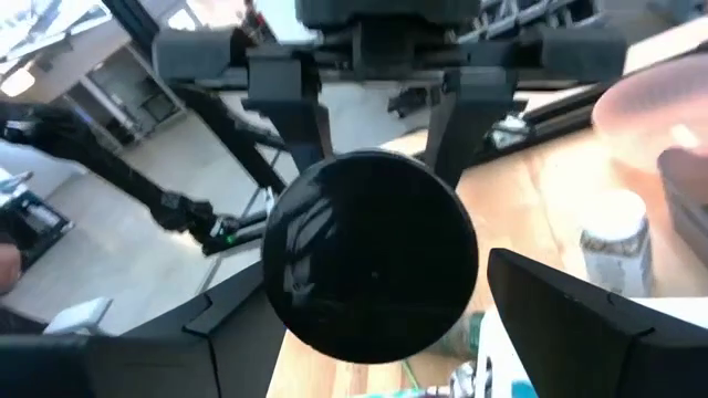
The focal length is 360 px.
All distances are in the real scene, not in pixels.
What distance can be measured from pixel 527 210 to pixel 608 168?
0.11 metres

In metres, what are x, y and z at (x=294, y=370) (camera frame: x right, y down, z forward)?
(-0.080, 0.223, 0.467)

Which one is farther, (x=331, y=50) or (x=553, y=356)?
(x=331, y=50)

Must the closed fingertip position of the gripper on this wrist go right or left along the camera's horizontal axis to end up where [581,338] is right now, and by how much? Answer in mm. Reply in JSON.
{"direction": "right", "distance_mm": 33}

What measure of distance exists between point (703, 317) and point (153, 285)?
3.08 m

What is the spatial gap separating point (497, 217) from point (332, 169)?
45.5 cm

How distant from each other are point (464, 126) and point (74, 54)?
232.55 inches

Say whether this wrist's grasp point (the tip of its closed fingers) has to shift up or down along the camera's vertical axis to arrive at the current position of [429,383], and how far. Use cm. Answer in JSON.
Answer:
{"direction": "down", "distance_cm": 17.0}

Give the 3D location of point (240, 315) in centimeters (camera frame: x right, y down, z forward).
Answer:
(-2.2, 2.2, 6.9)

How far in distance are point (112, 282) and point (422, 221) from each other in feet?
12.49

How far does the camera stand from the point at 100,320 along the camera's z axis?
3.420 feet

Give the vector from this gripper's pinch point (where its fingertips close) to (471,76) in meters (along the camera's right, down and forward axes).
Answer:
(0.036, -0.068, 0.033)

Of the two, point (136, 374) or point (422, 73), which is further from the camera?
point (422, 73)

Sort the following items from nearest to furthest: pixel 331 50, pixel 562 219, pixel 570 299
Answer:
pixel 570 299 → pixel 331 50 → pixel 562 219

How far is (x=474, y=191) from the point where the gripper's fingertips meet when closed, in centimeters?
46.7

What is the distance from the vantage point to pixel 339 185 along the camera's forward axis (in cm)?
7.7

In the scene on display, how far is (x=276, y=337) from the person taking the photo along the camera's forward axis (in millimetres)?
90

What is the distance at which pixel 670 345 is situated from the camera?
0.05 meters

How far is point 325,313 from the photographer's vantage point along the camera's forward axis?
0.08 m

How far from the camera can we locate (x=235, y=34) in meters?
0.14

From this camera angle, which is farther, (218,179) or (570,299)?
(218,179)

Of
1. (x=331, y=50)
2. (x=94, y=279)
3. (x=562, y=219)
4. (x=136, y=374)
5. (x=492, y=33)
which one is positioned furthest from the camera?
(x=94, y=279)

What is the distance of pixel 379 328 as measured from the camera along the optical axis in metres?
0.08

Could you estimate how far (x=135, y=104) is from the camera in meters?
4.92

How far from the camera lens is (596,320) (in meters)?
0.06

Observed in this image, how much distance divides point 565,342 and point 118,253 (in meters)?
4.28

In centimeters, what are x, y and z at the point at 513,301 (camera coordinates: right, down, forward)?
(4.1, 2.6, 9.1)
